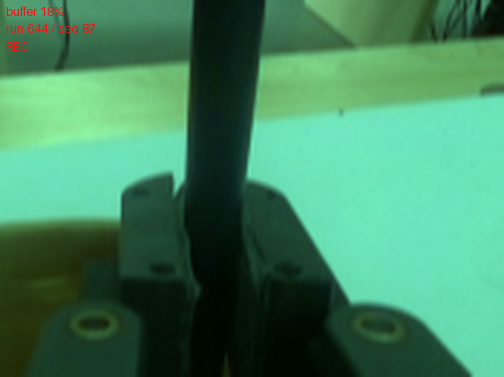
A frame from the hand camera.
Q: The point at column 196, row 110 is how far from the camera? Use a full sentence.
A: The distance between the lens and the point at column 196, row 110 is 0.084 m.
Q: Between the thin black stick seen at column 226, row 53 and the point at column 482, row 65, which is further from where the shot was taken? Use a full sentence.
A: Of the point at column 482, row 65 and the thin black stick seen at column 226, row 53, the more remote from the camera is the point at column 482, row 65.
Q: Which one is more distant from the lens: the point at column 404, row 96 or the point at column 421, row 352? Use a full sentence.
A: When the point at column 404, row 96 and the point at column 421, row 352 are compared by camera distance, the farther is the point at column 404, row 96.
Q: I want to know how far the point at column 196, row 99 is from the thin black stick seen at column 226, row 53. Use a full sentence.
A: The straight-line distance between the point at column 196, row 99 and the thin black stick seen at column 226, row 53 is 0.007 m.
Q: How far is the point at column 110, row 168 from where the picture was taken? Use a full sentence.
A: The camera is separated from the point at column 110, row 168 by 0.258 m.
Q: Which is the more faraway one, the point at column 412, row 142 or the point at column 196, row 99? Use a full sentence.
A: Of the pair the point at column 412, row 142 and the point at column 196, row 99, the one farther out is the point at column 412, row 142.
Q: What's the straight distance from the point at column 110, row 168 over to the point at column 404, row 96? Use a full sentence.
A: Between the point at column 110, row 168 and the point at column 404, row 96, the distance is 0.212 m.
